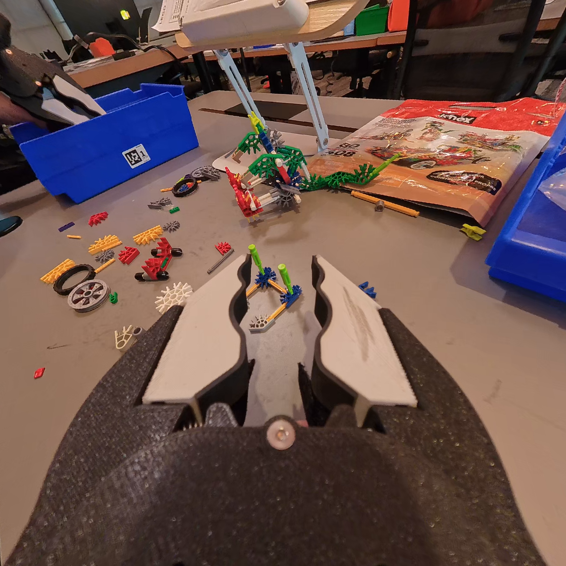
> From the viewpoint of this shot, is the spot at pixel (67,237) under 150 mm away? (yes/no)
no
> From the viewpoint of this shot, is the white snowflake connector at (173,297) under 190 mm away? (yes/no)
no
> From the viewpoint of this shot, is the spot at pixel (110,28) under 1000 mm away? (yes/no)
no
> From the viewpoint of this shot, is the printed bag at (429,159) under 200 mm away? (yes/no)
no
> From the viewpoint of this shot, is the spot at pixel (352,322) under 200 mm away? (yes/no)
yes
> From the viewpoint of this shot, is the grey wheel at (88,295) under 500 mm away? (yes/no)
yes
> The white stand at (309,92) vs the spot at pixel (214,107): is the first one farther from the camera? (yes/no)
no
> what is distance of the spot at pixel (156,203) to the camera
369 mm
